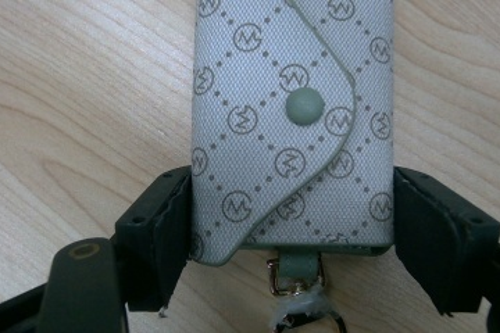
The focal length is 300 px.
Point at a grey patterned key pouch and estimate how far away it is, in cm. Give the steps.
Position in the image: (292, 163)
Opposite edges: (193, 138), (390, 138)
Apparent size = 390 - 193 = 197 px
Real size ≈ 5.1 cm
Depth = focal length × real size / apparent size = 300 × 5.1 / 197 = 7.8 cm
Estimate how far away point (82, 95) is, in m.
0.109
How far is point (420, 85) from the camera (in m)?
0.111
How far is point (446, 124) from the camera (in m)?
0.111
